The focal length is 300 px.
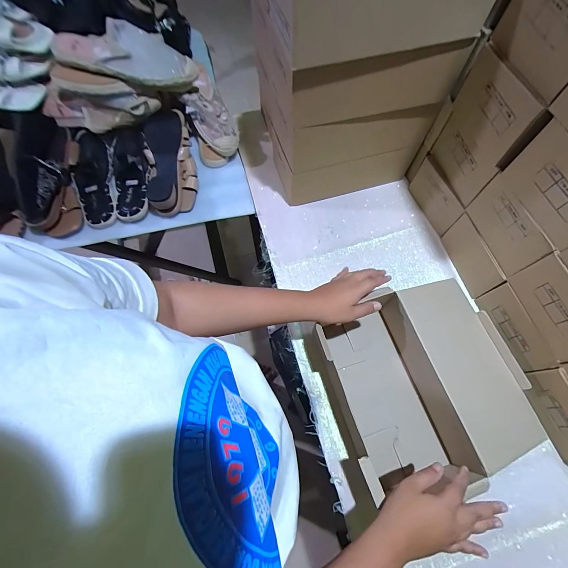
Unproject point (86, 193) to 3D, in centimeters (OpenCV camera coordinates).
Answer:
(-42.3, -19.4, 64.2)

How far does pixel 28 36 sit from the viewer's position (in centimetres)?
56.3

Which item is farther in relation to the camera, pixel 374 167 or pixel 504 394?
pixel 374 167

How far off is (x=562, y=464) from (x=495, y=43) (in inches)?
25.23

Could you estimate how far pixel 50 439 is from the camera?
14.0 cm

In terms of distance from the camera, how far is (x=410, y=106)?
0.503 m

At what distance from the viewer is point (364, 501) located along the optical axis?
0.456m

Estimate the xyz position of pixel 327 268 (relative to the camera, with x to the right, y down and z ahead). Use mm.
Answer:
(88, -32, 612)

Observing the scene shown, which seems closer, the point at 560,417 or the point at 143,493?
the point at 143,493

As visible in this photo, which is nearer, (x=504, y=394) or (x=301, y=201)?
(x=504, y=394)

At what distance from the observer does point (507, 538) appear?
0.445 metres

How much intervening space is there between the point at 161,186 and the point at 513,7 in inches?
23.69

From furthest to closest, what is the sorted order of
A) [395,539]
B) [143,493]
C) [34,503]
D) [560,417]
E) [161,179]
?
[161,179] → [560,417] → [395,539] → [143,493] → [34,503]

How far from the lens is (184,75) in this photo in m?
0.617

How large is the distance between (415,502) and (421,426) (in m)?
0.158

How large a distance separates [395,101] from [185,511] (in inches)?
22.83

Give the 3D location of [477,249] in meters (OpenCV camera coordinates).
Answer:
(0.355, -0.063, 0.552)

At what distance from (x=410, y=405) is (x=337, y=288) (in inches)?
9.51

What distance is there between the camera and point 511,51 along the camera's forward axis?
1.276 ft

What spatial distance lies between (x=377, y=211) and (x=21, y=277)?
61.8 cm

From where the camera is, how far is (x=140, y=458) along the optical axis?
16.0cm

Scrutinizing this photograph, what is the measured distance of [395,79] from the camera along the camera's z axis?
446 mm

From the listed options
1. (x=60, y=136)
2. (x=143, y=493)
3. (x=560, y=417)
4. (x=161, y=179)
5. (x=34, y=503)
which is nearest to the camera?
(x=34, y=503)
